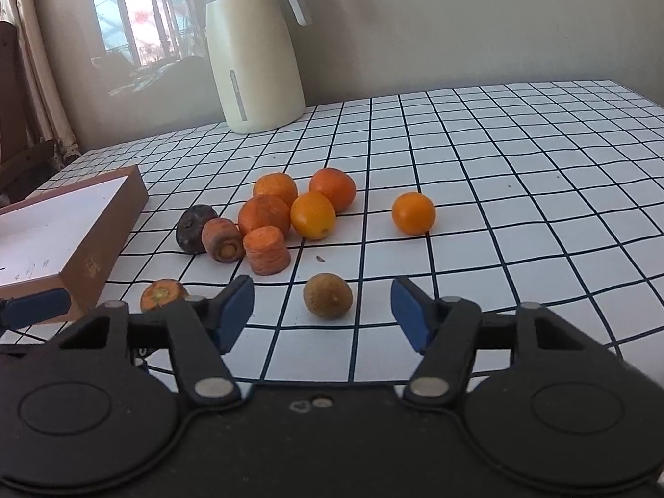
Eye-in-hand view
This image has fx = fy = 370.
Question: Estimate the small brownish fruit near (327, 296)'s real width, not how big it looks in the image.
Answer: That'd be about 3 cm.

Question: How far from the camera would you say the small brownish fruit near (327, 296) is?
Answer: Estimated at 20 cm.

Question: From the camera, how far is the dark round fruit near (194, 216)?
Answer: Looks like 29 cm.

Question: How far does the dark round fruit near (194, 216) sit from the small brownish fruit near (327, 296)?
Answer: About 15 cm.

